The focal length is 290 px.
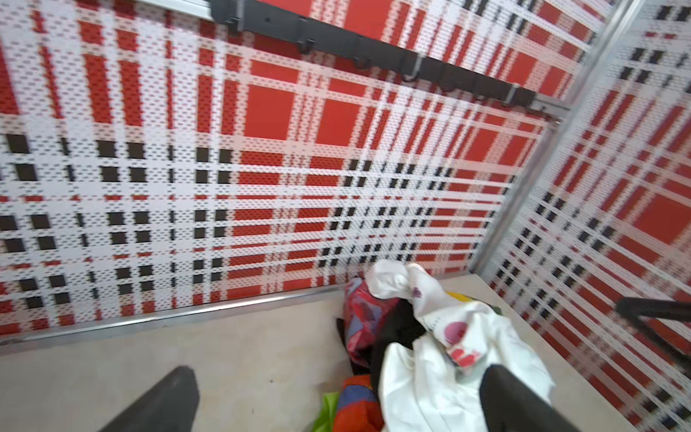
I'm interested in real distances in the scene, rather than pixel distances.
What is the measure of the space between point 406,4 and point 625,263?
656 mm

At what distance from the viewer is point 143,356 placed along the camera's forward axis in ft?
1.430

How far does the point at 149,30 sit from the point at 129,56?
0.119 feet

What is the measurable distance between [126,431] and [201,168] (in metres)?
0.412

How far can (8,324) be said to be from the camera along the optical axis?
0.424 m

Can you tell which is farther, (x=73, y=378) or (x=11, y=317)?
(x=11, y=317)

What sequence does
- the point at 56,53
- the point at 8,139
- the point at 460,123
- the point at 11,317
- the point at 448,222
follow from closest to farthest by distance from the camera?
the point at 56,53
the point at 8,139
the point at 11,317
the point at 460,123
the point at 448,222

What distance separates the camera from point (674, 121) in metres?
0.567

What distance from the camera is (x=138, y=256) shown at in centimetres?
46.4

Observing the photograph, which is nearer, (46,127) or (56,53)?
(56,53)

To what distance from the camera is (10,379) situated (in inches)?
14.54

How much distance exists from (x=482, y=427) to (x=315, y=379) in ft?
0.815

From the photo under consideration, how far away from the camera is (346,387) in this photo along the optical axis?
0.407 meters

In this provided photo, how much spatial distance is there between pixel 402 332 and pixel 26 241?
532 millimetres

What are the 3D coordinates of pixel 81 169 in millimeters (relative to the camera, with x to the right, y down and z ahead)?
(-333, -55, 363)

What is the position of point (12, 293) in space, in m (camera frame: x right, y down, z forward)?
(-0.471, 0.103, 0.406)

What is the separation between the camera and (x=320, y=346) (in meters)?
0.534

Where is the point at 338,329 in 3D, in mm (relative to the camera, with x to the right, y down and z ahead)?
(-14, 205, 577)

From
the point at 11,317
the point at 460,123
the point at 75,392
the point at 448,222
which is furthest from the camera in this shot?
the point at 448,222

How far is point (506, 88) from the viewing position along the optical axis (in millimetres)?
547

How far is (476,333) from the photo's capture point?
361 millimetres

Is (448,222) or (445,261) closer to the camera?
(448,222)

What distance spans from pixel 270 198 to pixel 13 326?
41.8 cm
